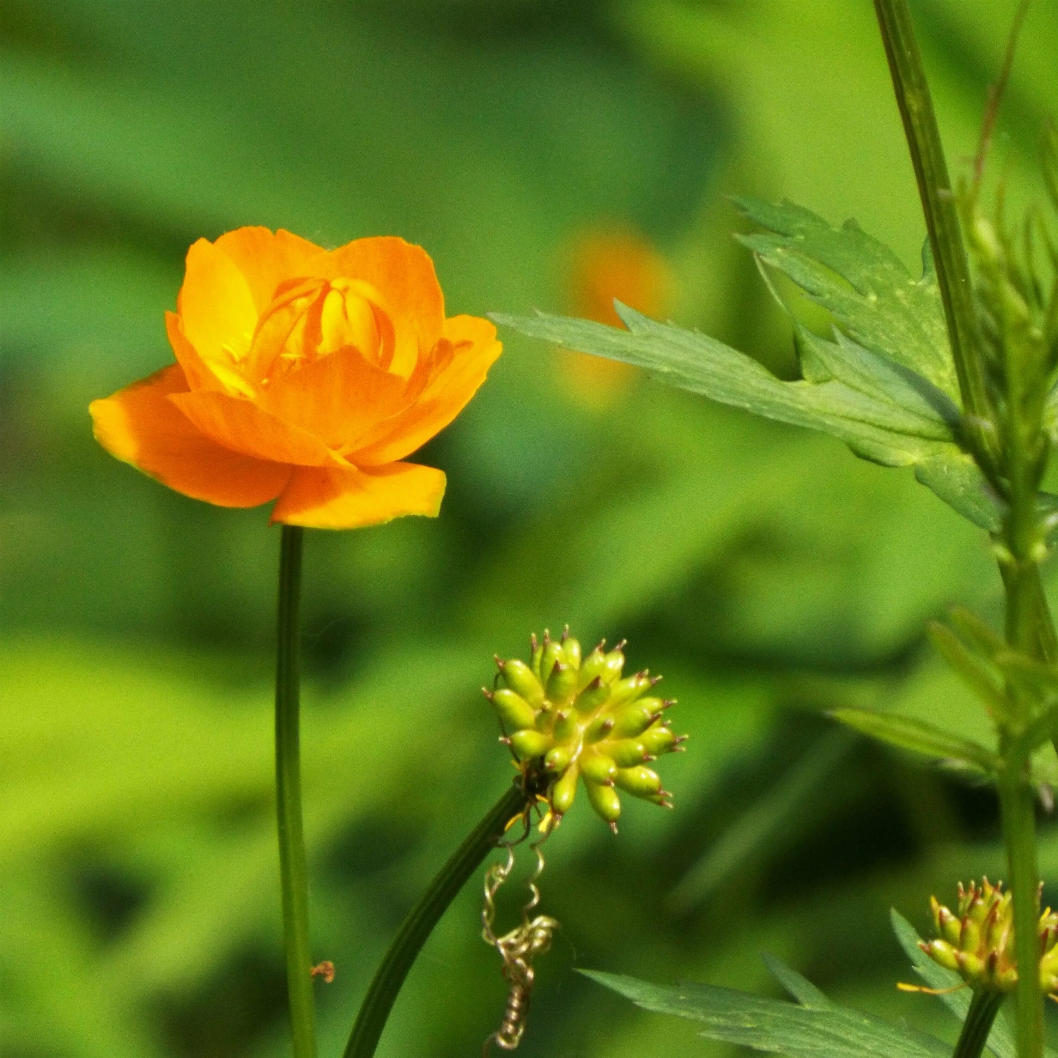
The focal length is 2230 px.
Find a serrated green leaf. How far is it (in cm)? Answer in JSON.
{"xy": [801, 397], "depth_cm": 23.4}
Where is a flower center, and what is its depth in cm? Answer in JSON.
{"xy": [320, 326], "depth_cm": 22.3}
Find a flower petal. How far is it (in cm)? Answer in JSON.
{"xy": [180, 445], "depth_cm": 22.2}
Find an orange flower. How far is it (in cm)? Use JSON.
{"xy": [303, 380], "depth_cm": 21.1}
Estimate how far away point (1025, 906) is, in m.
0.19
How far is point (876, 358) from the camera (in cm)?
24.2
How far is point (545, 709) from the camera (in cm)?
21.5
